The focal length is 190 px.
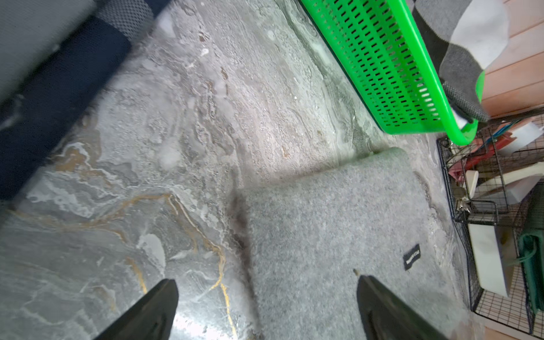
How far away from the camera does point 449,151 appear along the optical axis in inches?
16.98

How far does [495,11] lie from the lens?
0.965 feet

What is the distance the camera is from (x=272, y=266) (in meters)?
0.16

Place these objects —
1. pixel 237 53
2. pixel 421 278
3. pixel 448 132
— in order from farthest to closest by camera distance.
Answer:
pixel 421 278 > pixel 448 132 > pixel 237 53

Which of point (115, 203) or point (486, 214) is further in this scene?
point (486, 214)

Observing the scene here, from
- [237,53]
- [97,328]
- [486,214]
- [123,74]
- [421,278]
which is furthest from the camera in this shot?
[486,214]

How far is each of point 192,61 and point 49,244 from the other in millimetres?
160

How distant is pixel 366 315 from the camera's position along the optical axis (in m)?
0.09

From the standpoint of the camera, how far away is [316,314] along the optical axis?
173 millimetres

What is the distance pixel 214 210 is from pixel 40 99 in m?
0.13

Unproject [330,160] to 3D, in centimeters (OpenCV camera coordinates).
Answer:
(7.6, -1.1, 25.2)

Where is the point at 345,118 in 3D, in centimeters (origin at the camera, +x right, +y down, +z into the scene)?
(10.4, -6.8, 27.7)

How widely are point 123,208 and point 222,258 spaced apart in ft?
0.28

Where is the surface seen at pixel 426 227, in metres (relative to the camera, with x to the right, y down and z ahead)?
(0.240, 0.083, 0.303)

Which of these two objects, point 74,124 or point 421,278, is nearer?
point 74,124

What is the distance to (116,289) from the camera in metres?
0.13

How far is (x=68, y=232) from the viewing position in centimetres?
12.1

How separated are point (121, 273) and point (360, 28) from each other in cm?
31.3

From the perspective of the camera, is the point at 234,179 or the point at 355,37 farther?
the point at 355,37

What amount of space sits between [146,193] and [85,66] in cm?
8.7

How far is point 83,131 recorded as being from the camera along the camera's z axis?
0.13 metres

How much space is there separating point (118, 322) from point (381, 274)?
247 mm

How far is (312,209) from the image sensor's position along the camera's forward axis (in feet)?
0.62
